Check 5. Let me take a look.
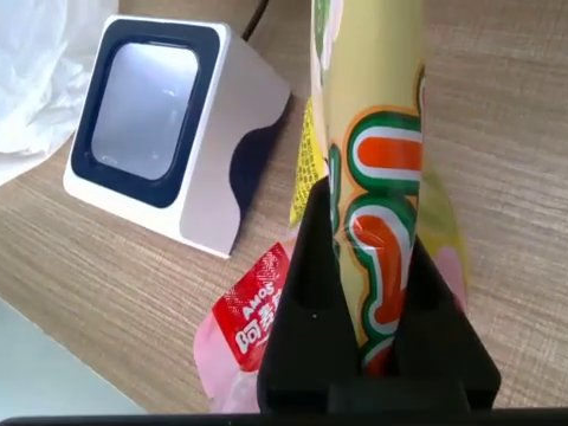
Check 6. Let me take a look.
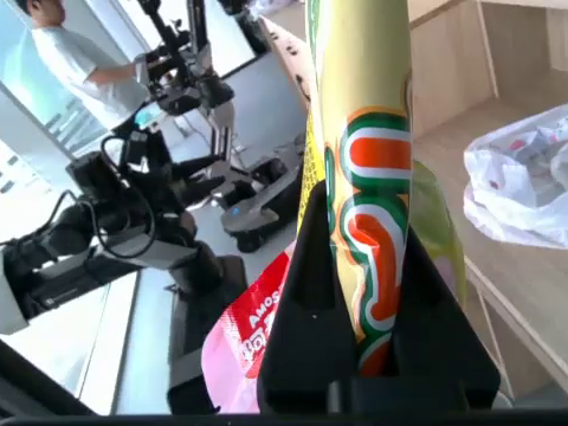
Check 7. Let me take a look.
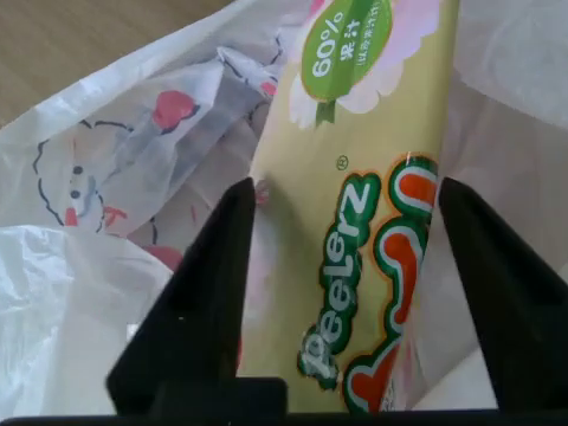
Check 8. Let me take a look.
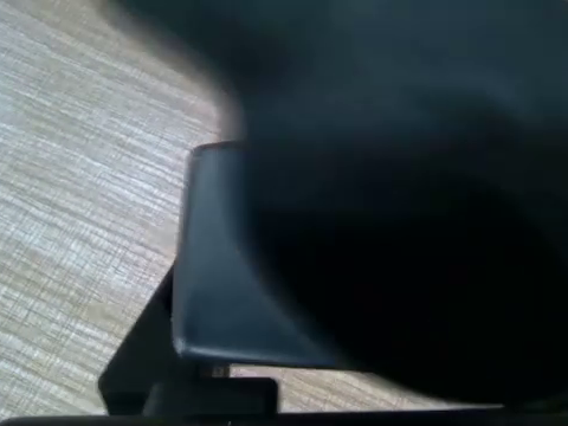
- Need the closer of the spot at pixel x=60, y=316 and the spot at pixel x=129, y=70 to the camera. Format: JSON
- {"value": "spot at pixel x=60, y=316"}
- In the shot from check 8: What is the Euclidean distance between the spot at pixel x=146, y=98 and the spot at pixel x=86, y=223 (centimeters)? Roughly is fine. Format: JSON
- {"value_cm": 6}
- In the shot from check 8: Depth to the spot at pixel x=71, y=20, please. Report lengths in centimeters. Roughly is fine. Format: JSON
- {"value_cm": 19}
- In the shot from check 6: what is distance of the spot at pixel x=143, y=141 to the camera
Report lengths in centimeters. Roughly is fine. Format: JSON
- {"value_cm": 62}
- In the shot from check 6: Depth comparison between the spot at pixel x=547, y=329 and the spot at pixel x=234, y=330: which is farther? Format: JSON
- {"value": "spot at pixel x=547, y=329"}
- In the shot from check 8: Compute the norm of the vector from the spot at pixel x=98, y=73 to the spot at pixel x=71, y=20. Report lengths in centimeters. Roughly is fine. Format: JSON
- {"value_cm": 3}
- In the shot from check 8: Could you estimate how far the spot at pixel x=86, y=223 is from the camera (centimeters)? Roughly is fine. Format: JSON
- {"value_cm": 17}
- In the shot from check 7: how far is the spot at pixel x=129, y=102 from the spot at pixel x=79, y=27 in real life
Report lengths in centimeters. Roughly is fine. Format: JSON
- {"value_cm": 12}
